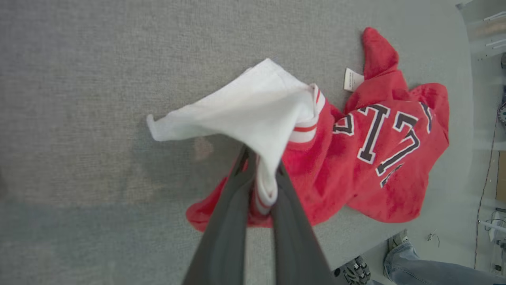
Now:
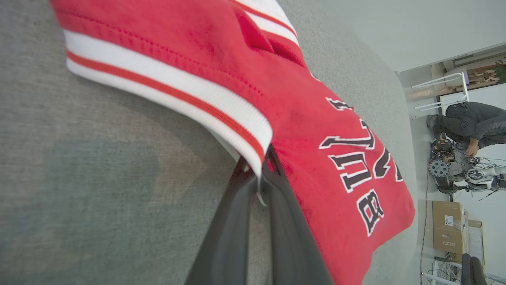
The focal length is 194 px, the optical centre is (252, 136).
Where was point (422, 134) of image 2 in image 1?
[494, 76]
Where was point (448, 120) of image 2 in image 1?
out of view
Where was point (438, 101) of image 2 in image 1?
out of view
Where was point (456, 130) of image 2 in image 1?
out of view
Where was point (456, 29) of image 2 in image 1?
out of view
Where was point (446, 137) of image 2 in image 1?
out of view
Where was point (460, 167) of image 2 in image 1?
out of view
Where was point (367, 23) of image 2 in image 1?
out of view
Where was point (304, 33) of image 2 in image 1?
out of view
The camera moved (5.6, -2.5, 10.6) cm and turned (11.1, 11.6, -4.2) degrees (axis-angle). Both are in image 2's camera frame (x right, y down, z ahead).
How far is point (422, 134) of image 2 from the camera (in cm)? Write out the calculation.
Same point in image 1: (494, 76)
Lens distortion: too large to triangulate
Estimated depth ≈ 237.7 cm
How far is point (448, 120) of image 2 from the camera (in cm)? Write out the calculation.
Same point in image 1: out of view, so can't triangulate
Estimated depth ≈ 232.4 cm
